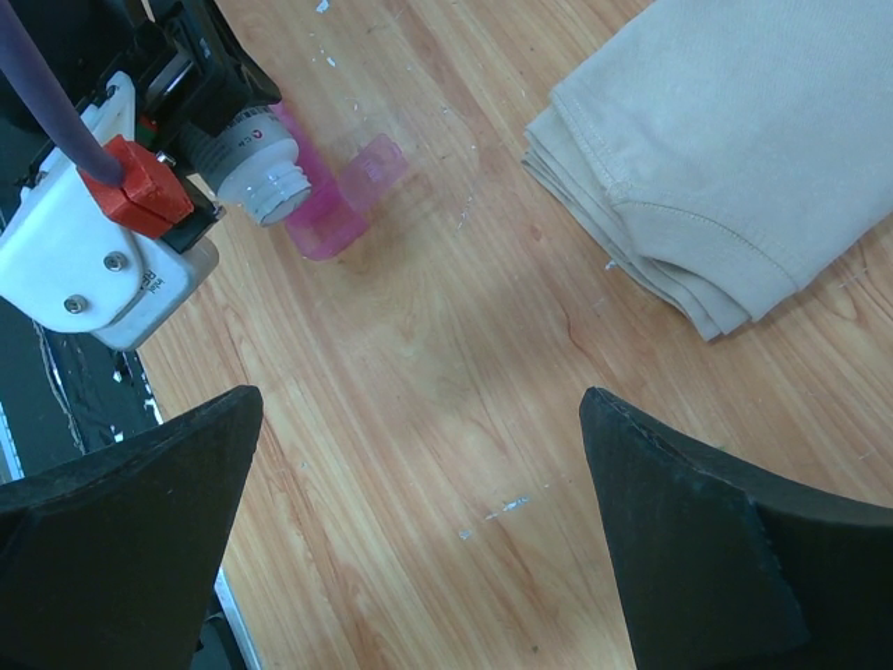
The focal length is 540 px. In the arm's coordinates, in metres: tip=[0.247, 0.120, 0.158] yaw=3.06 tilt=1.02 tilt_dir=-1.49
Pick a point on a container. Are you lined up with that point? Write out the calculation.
Container: at (328, 221)
Where the gripper would land if lowered vertically: (500, 404)
Error right in the picture ~ -0.102 m
Error up in the picture ~ 0.109 m
Picture right, in the arm's axes = (cos(yaw), sin(yaw)) = (cos(3.06), sin(3.06)) = (-0.997, 0.082)
Picture up, in the arm's axes = (-sin(yaw), cos(yaw)) = (-0.082, -0.997)
Move = error right * picture right + error up * picture up = -0.102 * (-0.997, 0.082) + 0.109 * (-0.082, -0.997) = (0.093, -0.117) m
Target = tip + move = (0.247, 0.120) + (0.093, -0.117) = (0.340, 0.003) m
Length of the move = sqrt(0.093**2 + (-0.117)**2) = 0.149 m
Lined up (within 0.02 m)? 0.149 >= 0.02, so no
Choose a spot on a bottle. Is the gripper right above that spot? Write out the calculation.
Bottle: at (265, 161)
Where the gripper would land if lowered vertically: (500, 404)
Error right in the picture ~ -0.105 m
Error up in the picture ~ 0.120 m
Picture right, in the arm's axes = (cos(yaw), sin(yaw)) = (cos(3.06), sin(3.06)) = (-0.997, 0.082)
Picture up, in the arm's axes = (-sin(yaw), cos(yaw)) = (-0.082, -0.997)
Move = error right * picture right + error up * picture up = -0.105 * (-0.997, 0.082) + 0.120 * (-0.082, -0.997) = (0.095, -0.128) m
Target = tip + move = (0.247, 0.120) + (0.095, -0.128) = (0.342, -0.008) m
Length of the move = sqrt(0.095**2 + (-0.128)**2) = 0.159 m
Lined up (within 0.02 m)? 0.159 >= 0.02, so no
